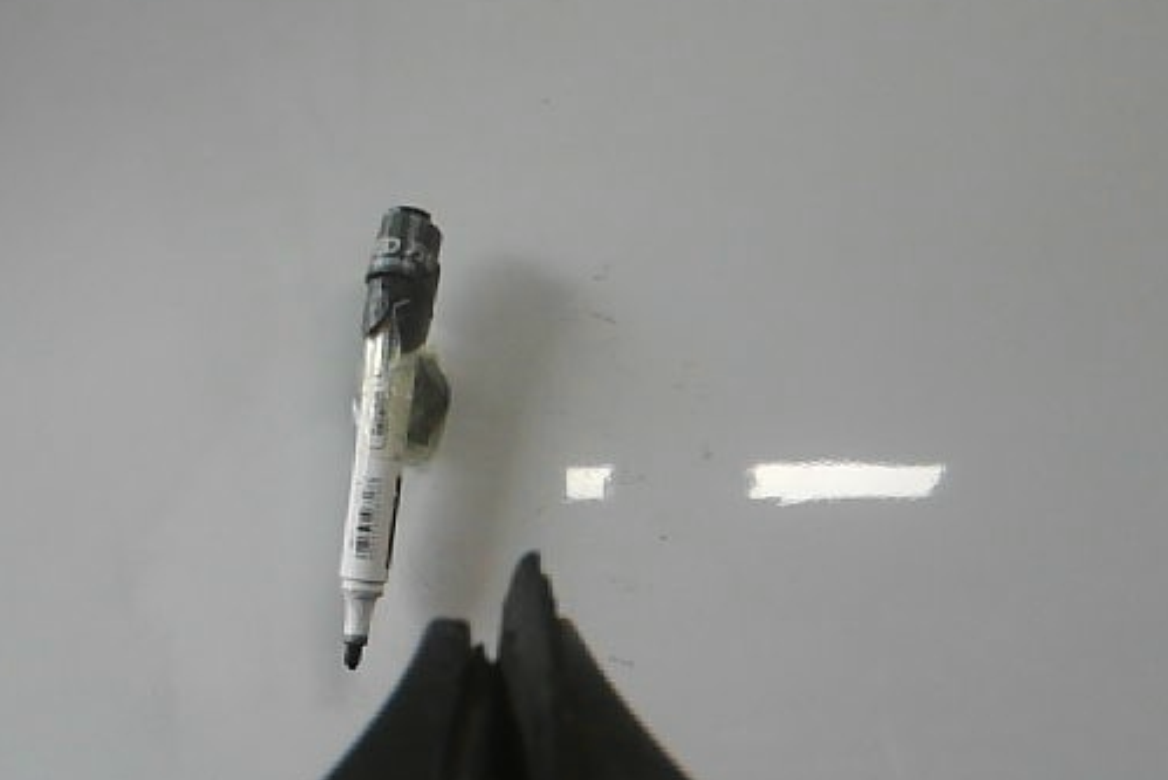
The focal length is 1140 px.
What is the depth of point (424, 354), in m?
0.354
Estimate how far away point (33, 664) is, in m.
0.359
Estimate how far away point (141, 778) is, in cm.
35.6
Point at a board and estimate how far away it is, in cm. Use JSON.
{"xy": [925, 209], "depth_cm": 37.6}
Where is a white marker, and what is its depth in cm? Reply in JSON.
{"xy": [380, 467], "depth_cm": 34.1}
